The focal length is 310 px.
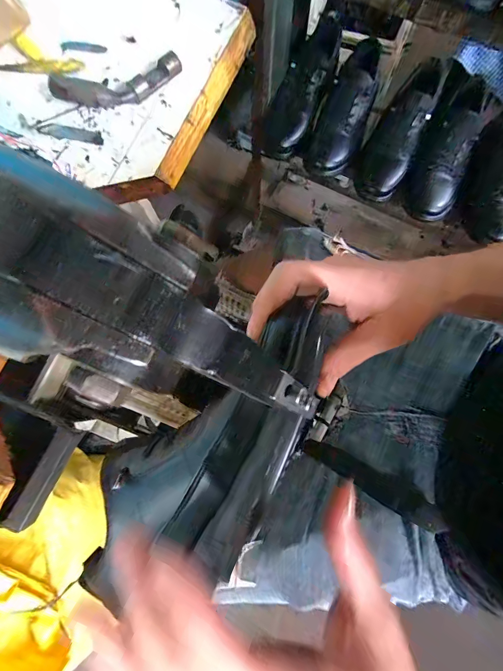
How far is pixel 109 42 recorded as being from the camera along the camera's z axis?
0.426m

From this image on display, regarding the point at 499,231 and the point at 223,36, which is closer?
the point at 223,36

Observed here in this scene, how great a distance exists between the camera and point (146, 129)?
0.400m

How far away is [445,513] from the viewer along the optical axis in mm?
371

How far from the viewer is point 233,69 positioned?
448 millimetres

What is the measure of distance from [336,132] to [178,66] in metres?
0.379

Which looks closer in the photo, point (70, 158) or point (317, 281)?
point (317, 281)

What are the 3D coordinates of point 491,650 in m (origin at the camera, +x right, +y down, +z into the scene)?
(0.375, 0.491, 0.487)

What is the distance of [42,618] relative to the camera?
23.37 inches

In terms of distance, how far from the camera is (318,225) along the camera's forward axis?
4.069 ft

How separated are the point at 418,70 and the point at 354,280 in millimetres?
632

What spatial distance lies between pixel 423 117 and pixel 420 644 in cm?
92.2

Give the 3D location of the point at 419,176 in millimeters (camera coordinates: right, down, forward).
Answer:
(335, -318, 623)

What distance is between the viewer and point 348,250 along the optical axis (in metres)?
0.579

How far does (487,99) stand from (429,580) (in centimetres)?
79.4

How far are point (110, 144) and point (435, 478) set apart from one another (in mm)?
583

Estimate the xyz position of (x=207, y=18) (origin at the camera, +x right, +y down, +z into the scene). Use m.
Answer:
(-0.060, -0.435, 0.429)

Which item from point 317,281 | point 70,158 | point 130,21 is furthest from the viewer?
point 130,21

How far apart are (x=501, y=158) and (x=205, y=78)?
575 millimetres

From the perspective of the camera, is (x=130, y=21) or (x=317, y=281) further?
(x=130, y=21)

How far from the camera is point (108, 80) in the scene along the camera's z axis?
1.357 feet

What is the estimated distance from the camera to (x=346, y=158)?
0.657 meters

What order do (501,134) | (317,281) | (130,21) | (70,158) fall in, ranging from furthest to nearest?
(501,134) → (130,21) → (70,158) → (317,281)
